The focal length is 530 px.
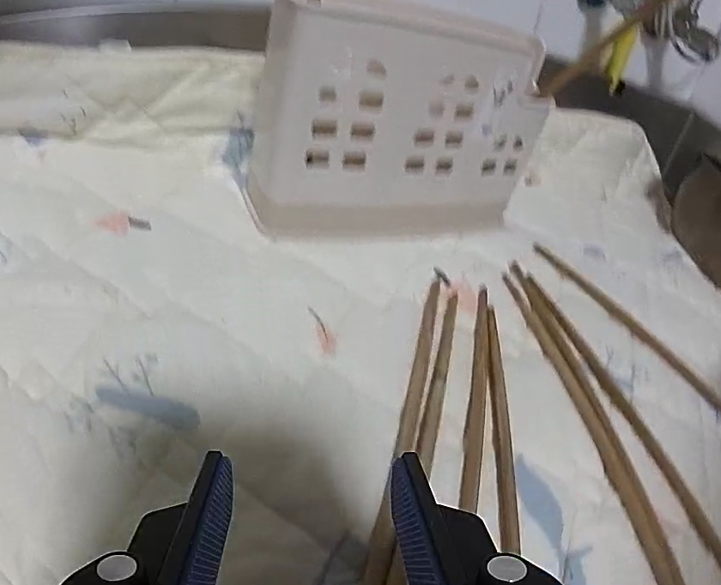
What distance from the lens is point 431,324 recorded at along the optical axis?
286 millimetres

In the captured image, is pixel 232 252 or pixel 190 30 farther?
pixel 190 30

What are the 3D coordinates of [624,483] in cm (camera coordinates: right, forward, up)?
(13.5, 22.9, -9.2)

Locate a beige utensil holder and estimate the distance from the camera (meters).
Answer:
(392, 122), 0.288 meters

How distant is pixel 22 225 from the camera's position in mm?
264

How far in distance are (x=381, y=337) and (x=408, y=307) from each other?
3.2 centimetres

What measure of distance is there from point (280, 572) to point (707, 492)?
243mm

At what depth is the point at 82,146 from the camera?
316 millimetres

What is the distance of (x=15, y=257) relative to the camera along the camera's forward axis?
24.5 centimetres

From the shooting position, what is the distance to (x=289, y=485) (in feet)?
0.645

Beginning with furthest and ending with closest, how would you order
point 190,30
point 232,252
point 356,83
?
point 190,30, point 232,252, point 356,83

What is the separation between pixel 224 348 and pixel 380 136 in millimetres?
147

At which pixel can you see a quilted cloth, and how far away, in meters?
(67, 328), 0.223 meters

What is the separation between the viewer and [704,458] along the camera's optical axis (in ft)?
0.856

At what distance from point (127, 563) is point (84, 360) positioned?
16.8 cm

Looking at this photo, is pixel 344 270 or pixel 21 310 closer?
pixel 21 310

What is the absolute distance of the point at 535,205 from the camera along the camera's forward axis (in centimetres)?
44.6

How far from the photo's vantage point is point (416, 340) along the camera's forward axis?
0.914 feet

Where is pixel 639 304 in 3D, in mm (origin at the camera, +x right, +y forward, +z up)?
(215, 367, -6)
